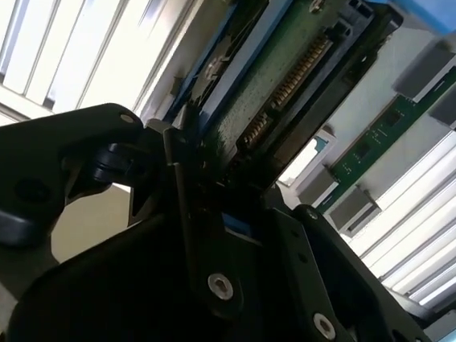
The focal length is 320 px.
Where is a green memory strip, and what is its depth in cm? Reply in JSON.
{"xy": [403, 112], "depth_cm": 21.6}
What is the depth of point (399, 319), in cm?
8.3
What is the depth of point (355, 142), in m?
0.242
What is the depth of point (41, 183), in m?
0.072
